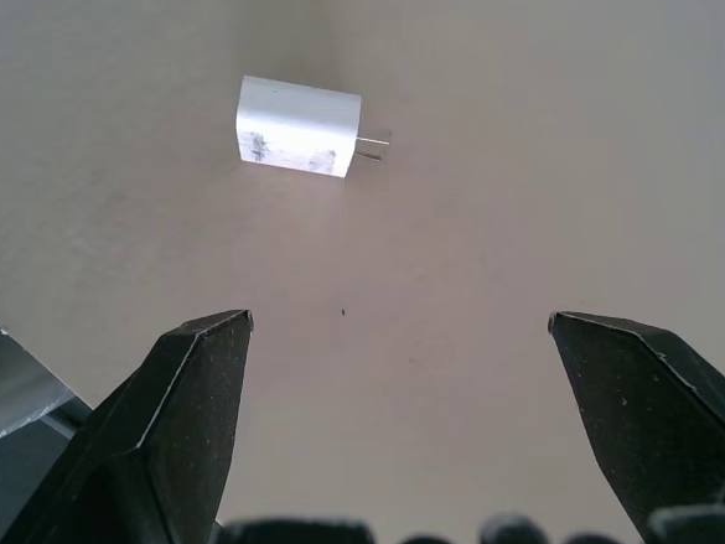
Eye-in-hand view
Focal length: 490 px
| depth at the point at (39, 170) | 20.0 centimetres |
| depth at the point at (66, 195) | 20.1 centimetres |
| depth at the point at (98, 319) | 19.6 centimetres |
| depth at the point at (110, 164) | 20.7 centimetres |
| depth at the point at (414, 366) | 22.0 centimetres |
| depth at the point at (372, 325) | 22.0 centimetres |
